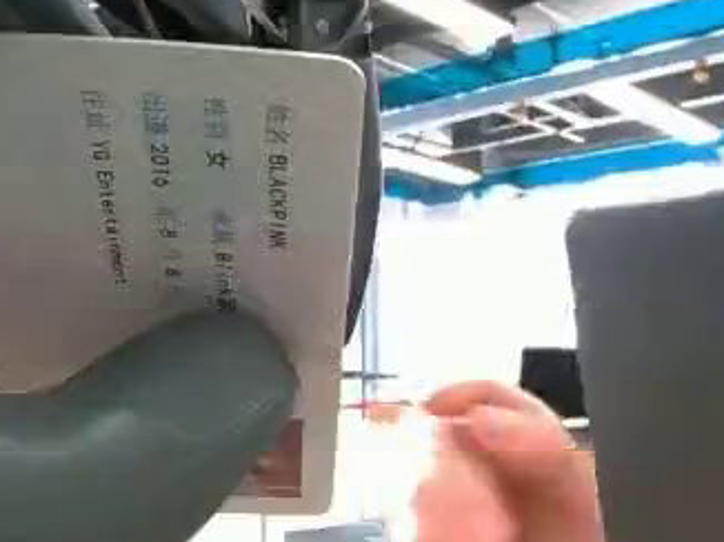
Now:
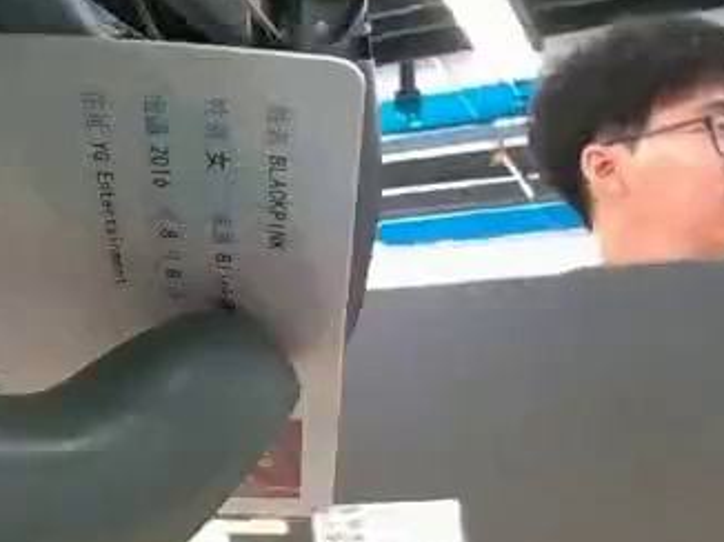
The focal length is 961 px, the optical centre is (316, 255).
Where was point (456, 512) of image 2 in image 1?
out of view
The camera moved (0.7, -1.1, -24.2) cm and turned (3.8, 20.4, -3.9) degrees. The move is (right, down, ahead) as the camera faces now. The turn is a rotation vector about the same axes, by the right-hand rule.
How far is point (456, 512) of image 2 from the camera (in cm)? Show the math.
Same point in image 1: out of view, so can't triangulate
Depth by eye ~ 39.7 cm
